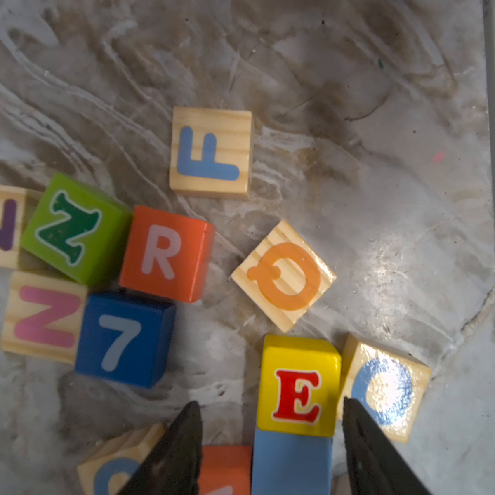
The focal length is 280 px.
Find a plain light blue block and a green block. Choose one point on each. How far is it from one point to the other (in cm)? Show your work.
Plain light blue block: pixel (293, 459), depth ≈ 10.4 cm
Green block: pixel (75, 234), depth ≈ 10.1 cm
Difference in the image plane ≈ 11.1 cm
Depth difference = 10.4 - 10.1 = 0.3 cm
Total distance = sqrt(difference in the image plane^2 + depth difference^2) = sqrt(11.1^2 + 0.3^2) = 11.1 cm
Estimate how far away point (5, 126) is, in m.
0.119
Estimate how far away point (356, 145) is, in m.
0.120
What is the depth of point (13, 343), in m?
0.106
